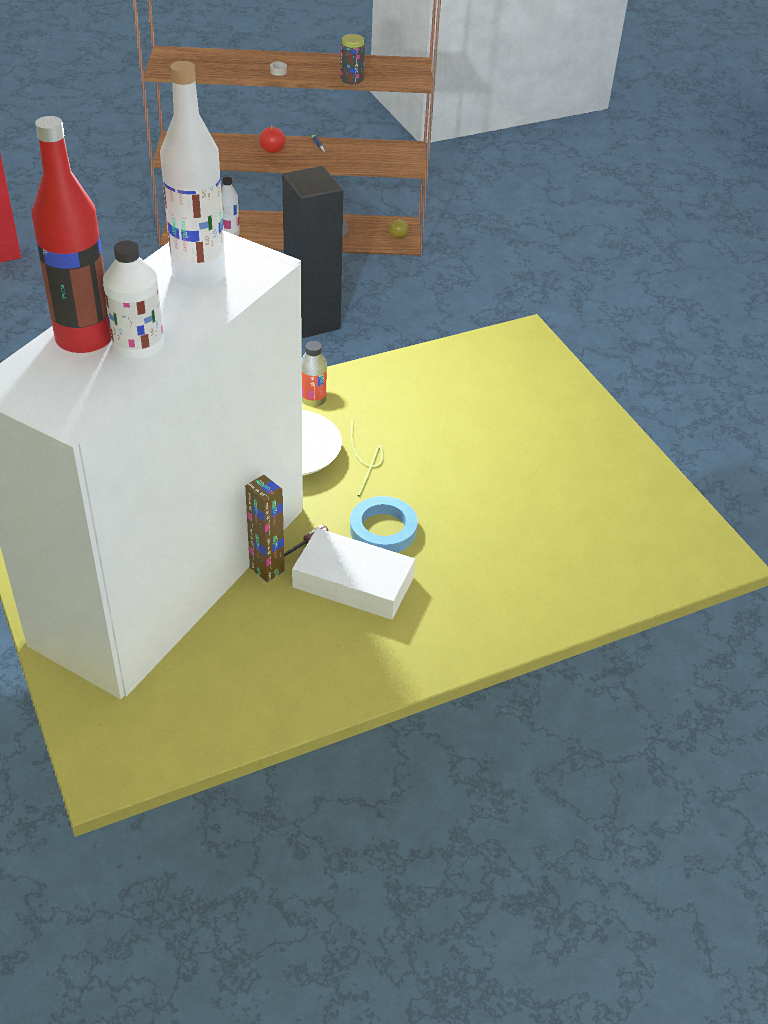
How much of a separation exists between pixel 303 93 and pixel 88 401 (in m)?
3.431

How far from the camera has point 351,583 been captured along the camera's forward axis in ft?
6.244

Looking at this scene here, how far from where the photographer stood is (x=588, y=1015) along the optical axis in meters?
2.126

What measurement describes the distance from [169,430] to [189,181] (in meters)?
0.325

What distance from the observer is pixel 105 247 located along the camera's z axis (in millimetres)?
3787

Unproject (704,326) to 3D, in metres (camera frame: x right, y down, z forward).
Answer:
(0.968, -0.560, 3.620)

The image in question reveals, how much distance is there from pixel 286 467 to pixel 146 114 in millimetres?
1953

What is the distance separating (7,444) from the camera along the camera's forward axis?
1.505 m

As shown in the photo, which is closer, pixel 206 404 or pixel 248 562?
pixel 206 404

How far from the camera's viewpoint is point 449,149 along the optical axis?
170.39 inches

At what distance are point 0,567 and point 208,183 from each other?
0.761m

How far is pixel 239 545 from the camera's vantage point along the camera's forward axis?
191.8 centimetres

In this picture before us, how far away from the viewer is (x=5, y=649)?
264.7 cm

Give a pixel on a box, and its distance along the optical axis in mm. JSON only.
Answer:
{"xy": [265, 527], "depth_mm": 1868}

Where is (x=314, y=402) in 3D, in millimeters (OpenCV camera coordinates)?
(-132, -208, 2271)

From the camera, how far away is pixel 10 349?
3.401 meters

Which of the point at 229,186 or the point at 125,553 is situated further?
the point at 229,186

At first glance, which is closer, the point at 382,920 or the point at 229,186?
the point at 382,920
